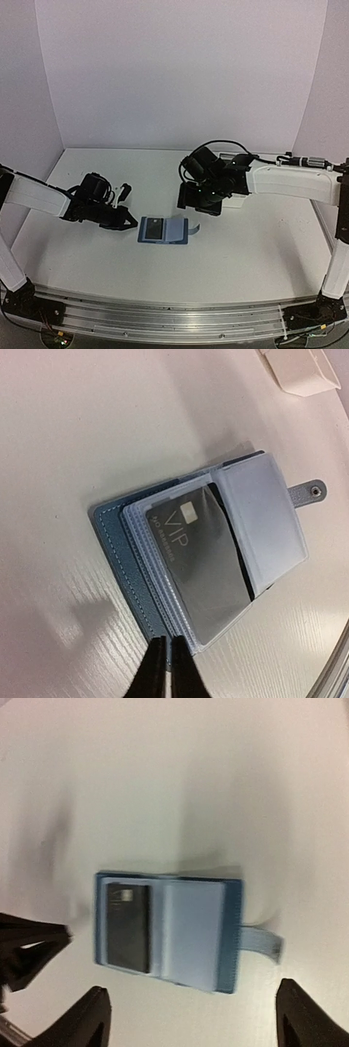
### Is the dark-blue card holder at (232, 930) on the left or right of the gripper as seen in the photo?
right

### To center the gripper on the dark credit card marked VIP at (128, 927), go left or right?
left

### How much does the wrist need to advance for the fingertips to be even with the dark credit card marked VIP at (128, 927)?
12.6 cm

### How far must the jaws travel forward to reach the level of the dark-blue card holder at (232, 930)?
10.3 cm

